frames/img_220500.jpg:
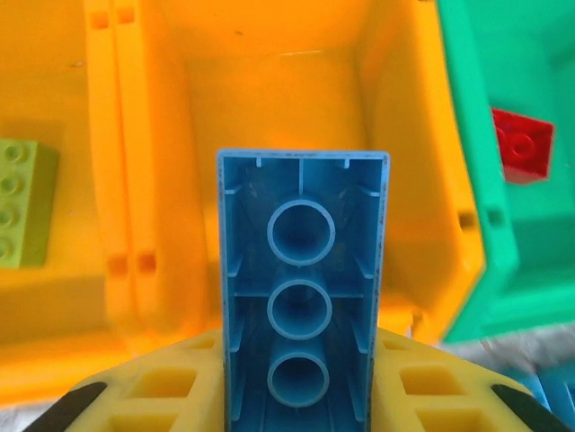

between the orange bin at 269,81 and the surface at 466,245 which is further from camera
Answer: the orange bin at 269,81
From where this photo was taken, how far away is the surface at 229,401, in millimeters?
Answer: 69 mm
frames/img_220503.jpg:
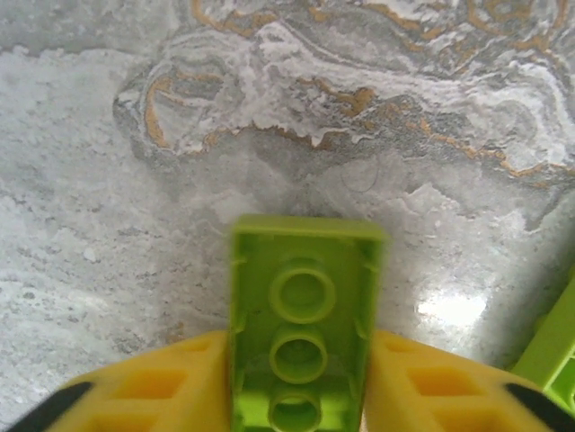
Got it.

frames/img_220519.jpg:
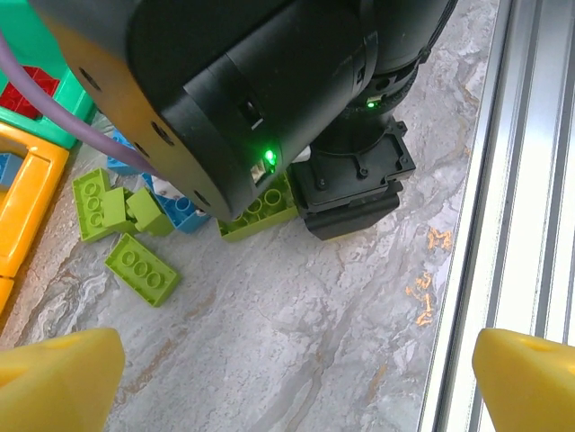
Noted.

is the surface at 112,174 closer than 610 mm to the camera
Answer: yep
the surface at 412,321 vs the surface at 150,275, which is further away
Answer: the surface at 150,275
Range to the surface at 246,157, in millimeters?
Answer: 80 mm
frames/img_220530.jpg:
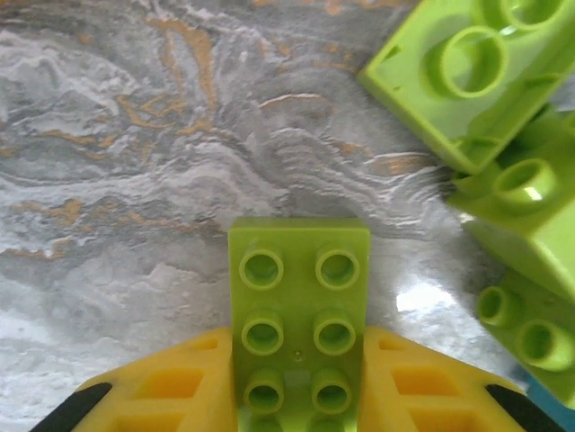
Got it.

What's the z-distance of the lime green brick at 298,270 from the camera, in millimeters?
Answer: 78 mm
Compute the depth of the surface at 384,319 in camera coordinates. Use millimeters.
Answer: 94 mm
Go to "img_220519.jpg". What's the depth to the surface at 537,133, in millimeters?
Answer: 265 mm
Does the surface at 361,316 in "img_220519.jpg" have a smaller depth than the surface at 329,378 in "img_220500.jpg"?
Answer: nope
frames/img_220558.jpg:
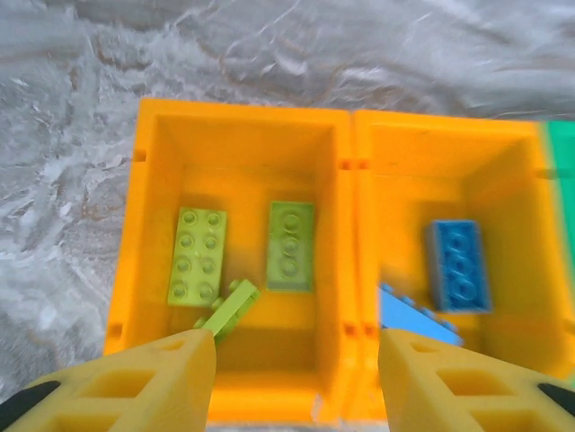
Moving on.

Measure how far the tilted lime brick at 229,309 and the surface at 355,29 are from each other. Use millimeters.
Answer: 264 mm
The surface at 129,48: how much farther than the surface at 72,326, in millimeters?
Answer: 55 mm
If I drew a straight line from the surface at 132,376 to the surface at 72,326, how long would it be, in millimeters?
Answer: 204 mm
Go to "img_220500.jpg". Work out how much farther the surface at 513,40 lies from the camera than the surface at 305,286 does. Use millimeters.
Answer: 129 mm
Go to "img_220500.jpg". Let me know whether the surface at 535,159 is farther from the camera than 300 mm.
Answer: nope
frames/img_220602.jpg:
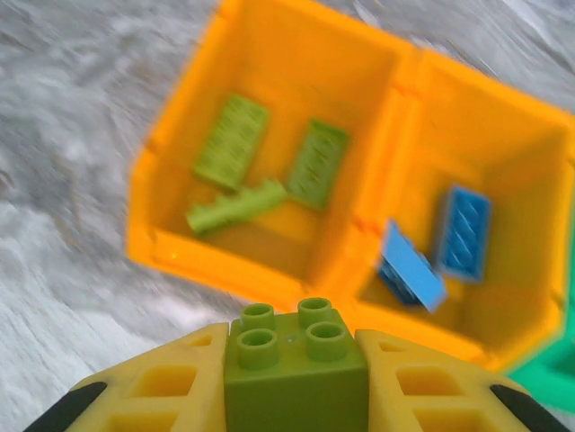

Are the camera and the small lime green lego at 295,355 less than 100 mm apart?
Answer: yep
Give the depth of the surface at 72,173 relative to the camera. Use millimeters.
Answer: 241 mm
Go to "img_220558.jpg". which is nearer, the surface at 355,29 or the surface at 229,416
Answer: the surface at 229,416
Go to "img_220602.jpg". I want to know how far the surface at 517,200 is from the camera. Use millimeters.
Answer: 244 mm
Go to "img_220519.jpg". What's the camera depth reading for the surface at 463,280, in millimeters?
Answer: 247 mm
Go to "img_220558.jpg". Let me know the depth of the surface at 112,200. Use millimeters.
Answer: 258 mm
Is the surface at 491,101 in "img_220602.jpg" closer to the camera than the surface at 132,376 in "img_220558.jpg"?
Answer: nope
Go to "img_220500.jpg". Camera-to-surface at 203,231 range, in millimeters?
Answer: 191 mm
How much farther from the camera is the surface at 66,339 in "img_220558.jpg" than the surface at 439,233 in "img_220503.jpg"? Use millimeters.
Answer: 148 mm
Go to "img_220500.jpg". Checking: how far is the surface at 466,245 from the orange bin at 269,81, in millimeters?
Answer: 140 mm
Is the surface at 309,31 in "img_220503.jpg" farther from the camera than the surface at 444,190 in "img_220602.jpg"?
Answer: nope
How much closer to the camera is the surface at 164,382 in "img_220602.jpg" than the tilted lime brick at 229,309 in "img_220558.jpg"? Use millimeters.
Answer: 150 mm
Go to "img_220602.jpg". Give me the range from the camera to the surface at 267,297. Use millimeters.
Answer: 210 mm
